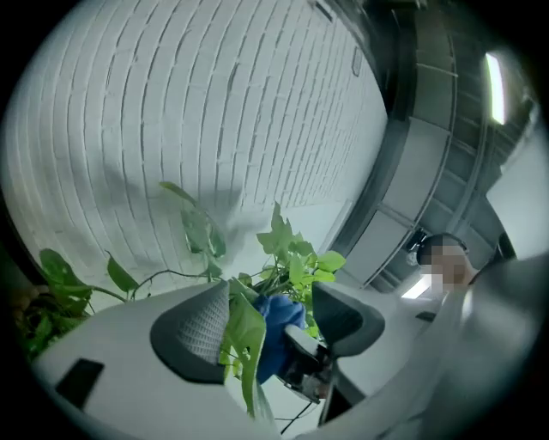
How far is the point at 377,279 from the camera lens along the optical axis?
200.6 centimetres

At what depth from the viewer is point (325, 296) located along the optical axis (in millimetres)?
90

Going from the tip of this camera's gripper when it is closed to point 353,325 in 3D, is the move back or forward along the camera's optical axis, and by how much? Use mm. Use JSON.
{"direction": "back", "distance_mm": 49}

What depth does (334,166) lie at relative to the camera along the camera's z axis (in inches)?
38.98

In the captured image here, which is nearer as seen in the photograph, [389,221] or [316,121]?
[316,121]

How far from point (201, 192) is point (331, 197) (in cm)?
118.5

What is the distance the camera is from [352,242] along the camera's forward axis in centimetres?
225.9

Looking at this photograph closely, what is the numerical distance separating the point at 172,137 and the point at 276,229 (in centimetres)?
55.3

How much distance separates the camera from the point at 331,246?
2560 millimetres

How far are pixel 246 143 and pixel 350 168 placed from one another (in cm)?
119.3

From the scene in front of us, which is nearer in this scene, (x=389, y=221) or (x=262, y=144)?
(x=262, y=144)

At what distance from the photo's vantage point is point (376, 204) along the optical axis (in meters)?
1.851

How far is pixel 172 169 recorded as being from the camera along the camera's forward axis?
0.371 m

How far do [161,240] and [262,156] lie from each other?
1.954 ft

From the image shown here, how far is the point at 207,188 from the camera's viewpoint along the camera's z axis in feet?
1.605

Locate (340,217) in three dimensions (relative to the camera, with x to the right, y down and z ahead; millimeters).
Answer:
(949, -9, 1717)

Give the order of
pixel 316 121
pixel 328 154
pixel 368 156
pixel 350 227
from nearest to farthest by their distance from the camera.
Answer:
pixel 316 121 → pixel 328 154 → pixel 368 156 → pixel 350 227

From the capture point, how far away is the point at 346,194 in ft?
4.907

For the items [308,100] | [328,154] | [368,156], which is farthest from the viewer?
[368,156]

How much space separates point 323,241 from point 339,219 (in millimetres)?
421

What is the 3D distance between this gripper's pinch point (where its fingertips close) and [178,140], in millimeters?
503

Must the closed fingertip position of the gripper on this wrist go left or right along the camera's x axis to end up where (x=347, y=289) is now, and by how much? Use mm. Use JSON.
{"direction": "right", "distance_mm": 51}

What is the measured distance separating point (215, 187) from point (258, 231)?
41.1 centimetres

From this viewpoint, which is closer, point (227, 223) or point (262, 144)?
point (262, 144)

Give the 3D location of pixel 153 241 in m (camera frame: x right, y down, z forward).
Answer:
(-0.517, 0.098, 0.438)

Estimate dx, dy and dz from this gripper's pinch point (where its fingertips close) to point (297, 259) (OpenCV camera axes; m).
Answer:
(0.087, 0.109, 0.389)

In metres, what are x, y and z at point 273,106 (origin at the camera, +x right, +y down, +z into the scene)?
(-0.001, -0.485, 0.453)
